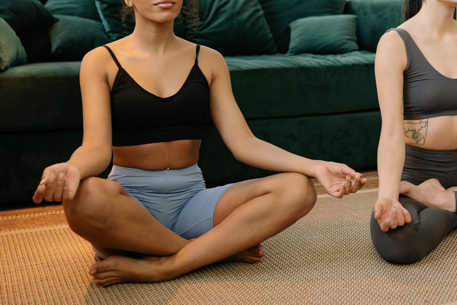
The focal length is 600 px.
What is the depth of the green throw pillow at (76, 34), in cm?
258.6
